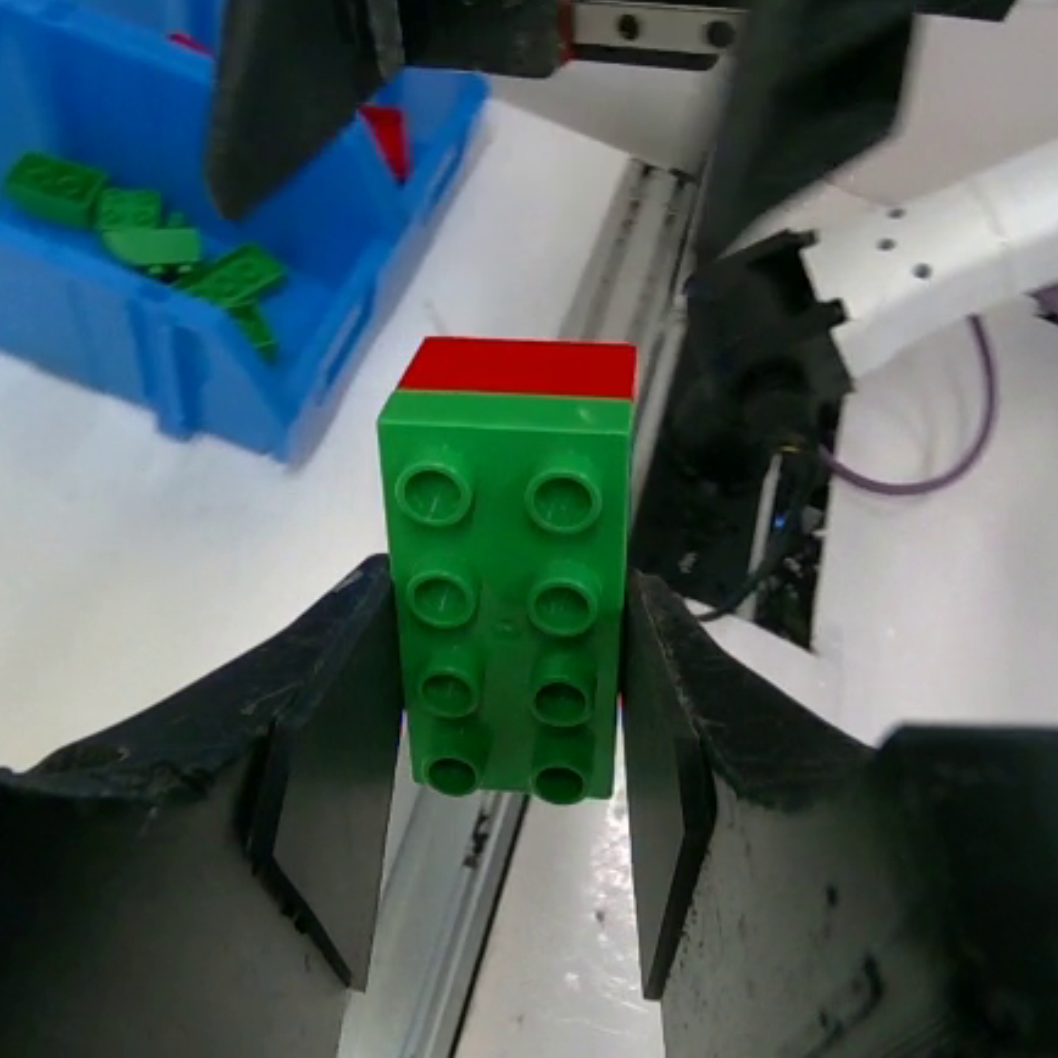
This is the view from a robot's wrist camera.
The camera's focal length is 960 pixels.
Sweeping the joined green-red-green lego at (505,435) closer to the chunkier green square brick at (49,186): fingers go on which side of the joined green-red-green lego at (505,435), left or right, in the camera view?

Right.

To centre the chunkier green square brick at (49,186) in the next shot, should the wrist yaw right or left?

Left.

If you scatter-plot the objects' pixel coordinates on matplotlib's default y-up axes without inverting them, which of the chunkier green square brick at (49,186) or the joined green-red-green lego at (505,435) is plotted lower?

The chunkier green square brick.

